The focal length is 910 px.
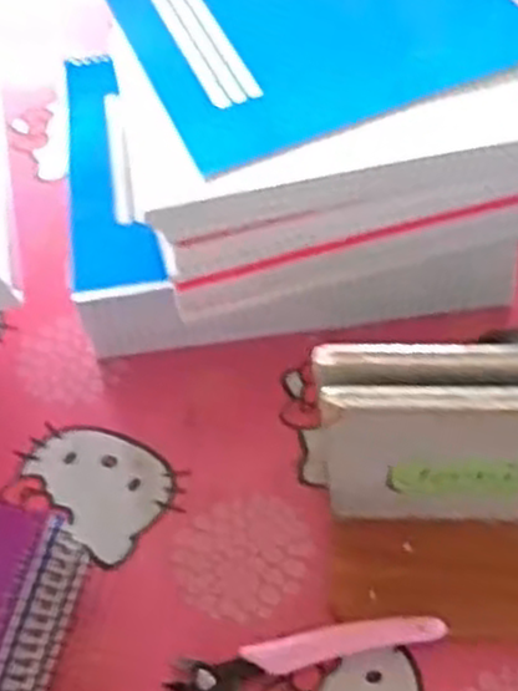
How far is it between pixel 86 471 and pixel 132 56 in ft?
0.77

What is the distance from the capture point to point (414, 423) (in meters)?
0.40

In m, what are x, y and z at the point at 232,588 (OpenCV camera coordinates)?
(-0.012, 0.119, 0.468)

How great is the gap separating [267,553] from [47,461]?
0.13 m

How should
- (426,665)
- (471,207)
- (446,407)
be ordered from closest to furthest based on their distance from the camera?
(446,407) < (426,665) < (471,207)

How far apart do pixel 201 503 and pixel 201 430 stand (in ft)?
0.14

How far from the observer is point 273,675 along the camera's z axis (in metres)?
0.44

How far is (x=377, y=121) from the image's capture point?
47.2cm

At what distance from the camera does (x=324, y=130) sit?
1.558 ft

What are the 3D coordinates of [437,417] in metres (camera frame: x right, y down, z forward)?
(0.077, 0.031, 0.391)

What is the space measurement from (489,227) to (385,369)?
0.15 metres

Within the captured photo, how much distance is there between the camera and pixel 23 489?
1.664ft

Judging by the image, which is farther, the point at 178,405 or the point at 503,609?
the point at 178,405

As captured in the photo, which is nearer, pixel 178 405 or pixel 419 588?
pixel 419 588

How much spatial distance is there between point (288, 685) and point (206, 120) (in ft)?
0.94

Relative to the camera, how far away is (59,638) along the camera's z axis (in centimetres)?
44.9

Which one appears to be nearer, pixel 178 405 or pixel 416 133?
pixel 416 133

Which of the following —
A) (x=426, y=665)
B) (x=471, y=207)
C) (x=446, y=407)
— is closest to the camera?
(x=446, y=407)

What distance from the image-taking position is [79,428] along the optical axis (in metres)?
0.53

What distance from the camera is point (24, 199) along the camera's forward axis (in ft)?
2.05

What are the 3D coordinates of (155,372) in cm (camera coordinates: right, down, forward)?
(-6.0, 1.5, 53.9)

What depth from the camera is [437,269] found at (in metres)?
0.51

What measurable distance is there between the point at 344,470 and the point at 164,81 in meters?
0.24
